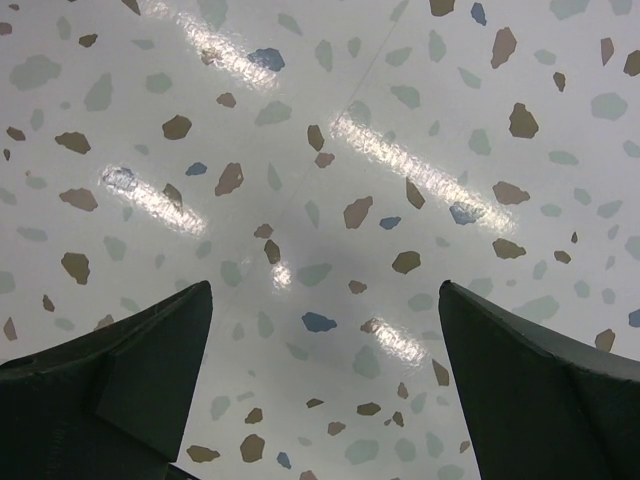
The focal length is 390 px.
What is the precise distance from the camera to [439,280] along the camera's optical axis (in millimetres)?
221

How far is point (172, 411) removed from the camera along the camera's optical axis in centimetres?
11.3

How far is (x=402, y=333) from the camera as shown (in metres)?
0.225

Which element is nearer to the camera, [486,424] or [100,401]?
[100,401]

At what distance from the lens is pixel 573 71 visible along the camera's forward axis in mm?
206

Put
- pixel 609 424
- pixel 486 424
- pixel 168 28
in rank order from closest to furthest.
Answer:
pixel 609 424
pixel 486 424
pixel 168 28

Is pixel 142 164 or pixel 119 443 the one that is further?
pixel 142 164

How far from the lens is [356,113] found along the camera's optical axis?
0.209m

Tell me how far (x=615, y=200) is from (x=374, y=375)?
167 millimetres

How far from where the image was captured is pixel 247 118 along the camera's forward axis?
0.689ft

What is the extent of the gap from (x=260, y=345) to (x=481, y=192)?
15.1 centimetres

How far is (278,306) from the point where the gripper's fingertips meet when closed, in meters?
0.080

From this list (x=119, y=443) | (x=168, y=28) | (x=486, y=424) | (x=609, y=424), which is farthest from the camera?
(x=168, y=28)

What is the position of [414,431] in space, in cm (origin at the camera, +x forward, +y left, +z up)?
(23.3, -5.2, -11.1)

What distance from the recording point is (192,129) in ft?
0.692

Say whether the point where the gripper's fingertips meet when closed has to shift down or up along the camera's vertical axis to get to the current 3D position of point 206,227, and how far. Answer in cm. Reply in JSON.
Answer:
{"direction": "up", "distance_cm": 2.8}

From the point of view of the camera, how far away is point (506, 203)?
21.5cm

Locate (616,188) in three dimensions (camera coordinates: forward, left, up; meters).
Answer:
(0.214, -0.159, 0.032)

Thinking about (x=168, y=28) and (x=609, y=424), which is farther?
(x=168, y=28)

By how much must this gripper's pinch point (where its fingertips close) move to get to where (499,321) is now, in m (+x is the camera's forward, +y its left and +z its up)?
(-0.046, -0.047, -0.002)

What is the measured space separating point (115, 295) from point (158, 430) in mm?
143

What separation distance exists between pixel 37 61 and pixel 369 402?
262 mm

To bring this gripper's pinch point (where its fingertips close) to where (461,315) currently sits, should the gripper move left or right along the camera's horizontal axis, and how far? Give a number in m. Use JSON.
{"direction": "right", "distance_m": 0.045}

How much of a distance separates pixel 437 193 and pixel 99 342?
17.6 centimetres

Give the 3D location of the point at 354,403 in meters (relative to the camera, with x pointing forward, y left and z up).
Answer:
(0.231, -0.016, -0.093)

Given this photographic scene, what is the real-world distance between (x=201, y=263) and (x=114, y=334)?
0.423 ft

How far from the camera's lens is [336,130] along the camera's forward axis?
8.29 inches
